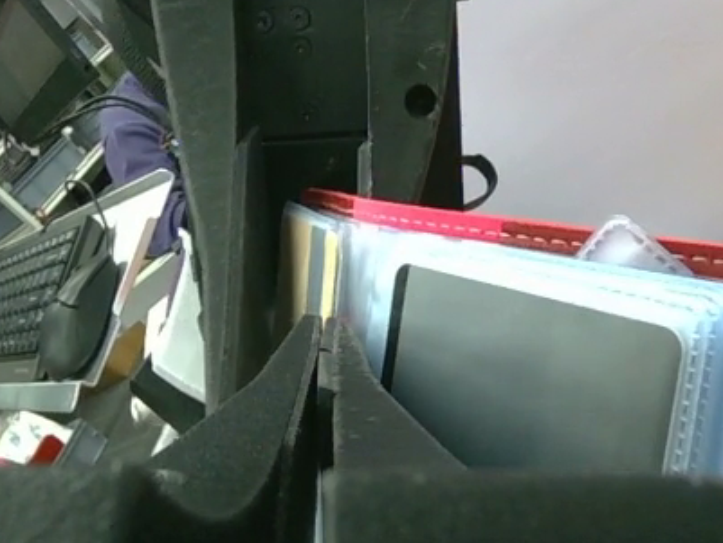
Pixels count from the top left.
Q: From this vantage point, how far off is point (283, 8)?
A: 19.1 cm
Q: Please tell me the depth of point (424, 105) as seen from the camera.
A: 18.2 cm
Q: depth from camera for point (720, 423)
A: 9.5 cm
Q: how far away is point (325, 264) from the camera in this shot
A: 15.6 cm
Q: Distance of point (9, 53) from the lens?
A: 60.6 cm
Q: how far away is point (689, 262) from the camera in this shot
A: 10.4 cm
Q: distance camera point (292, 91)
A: 19.3 cm
